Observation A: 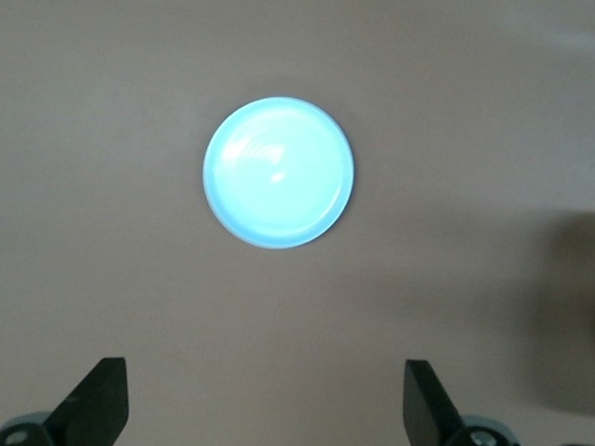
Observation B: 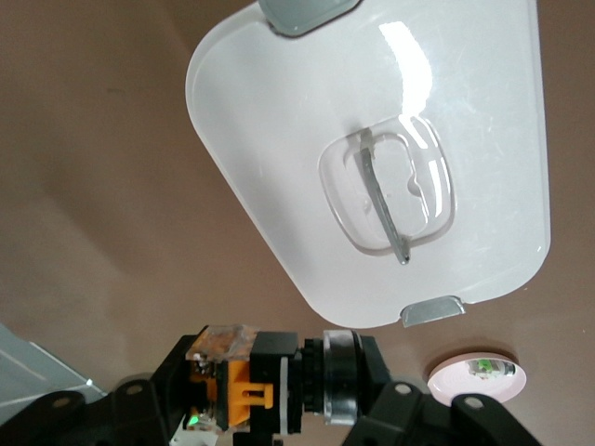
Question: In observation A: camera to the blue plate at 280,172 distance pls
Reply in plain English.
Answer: It's about 59 centimeters away.

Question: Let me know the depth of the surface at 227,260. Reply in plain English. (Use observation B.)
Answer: The camera is 56 centimeters from the surface at 227,260.

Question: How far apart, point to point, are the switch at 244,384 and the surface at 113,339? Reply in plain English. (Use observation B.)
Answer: I get 69 centimeters.

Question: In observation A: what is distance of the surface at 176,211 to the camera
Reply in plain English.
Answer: Estimated at 61 centimeters.

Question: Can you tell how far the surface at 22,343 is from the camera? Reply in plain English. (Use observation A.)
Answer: 64 centimeters from the camera.

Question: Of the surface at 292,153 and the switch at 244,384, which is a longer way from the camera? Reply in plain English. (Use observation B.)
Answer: The surface at 292,153 is further.

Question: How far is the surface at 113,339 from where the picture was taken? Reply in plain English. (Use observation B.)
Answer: 70 centimeters.

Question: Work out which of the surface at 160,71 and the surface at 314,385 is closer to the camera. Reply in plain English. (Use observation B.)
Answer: The surface at 314,385 is closer.

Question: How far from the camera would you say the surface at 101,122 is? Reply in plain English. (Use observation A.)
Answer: The camera is 61 centimeters from the surface at 101,122.

